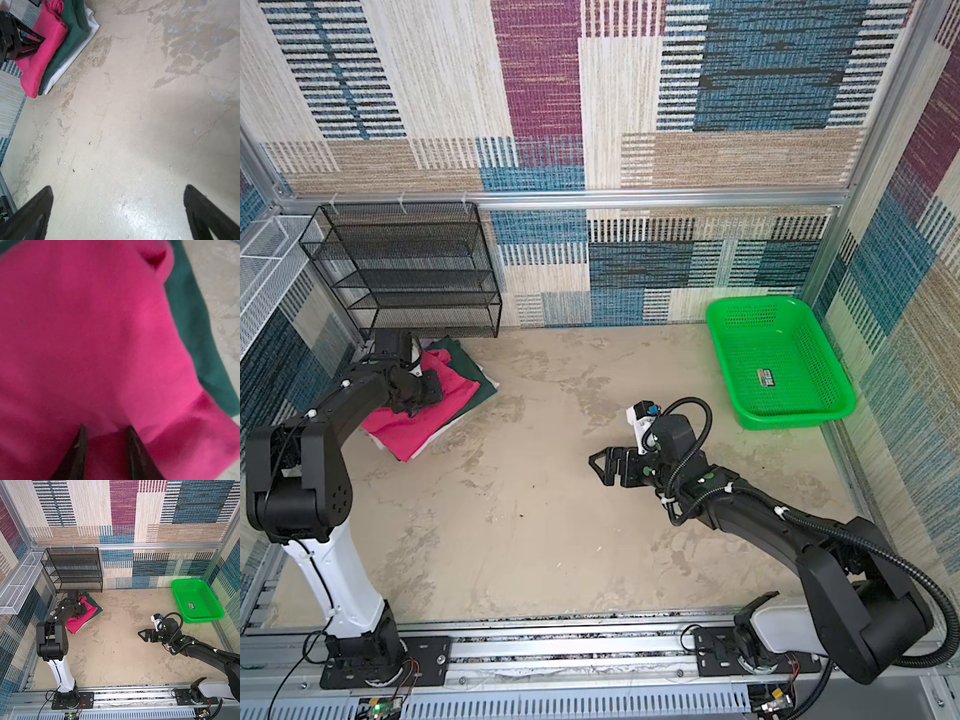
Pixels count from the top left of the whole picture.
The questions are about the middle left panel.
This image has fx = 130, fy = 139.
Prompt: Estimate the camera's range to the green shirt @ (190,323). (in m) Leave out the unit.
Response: 0.122

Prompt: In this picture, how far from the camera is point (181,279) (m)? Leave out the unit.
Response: 0.116

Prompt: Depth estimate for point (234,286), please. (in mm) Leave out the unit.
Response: 221

